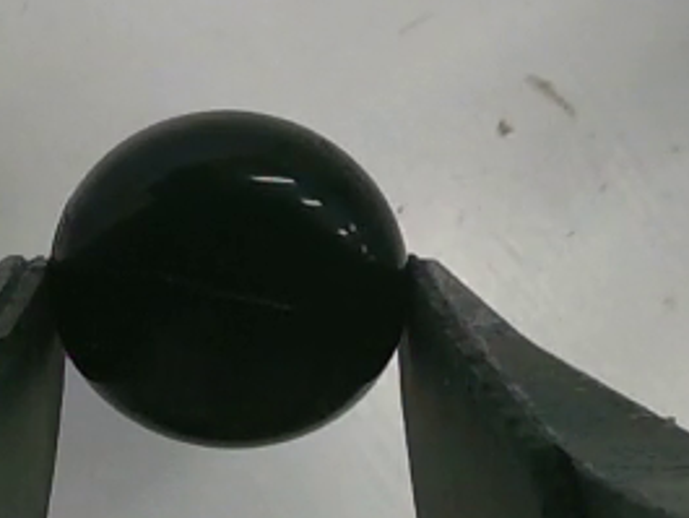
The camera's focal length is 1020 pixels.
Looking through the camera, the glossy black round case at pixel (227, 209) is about 13 cm away.
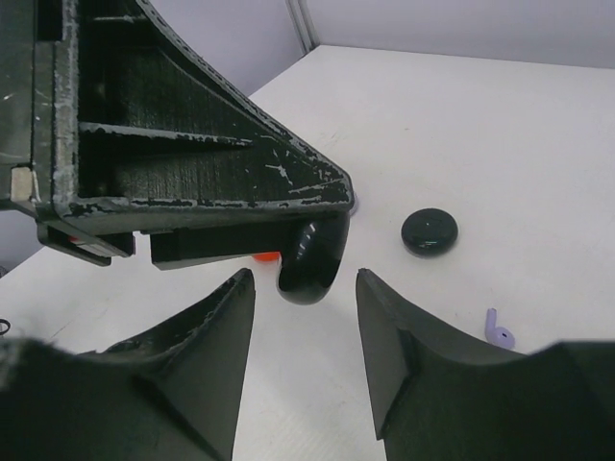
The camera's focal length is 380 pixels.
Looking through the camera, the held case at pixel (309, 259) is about 13 cm away.
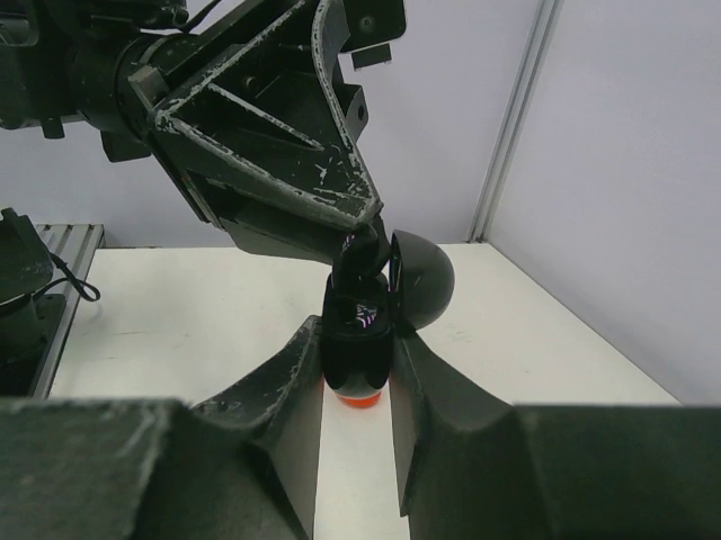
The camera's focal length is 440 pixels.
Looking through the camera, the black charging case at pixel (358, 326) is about 13 cm away.
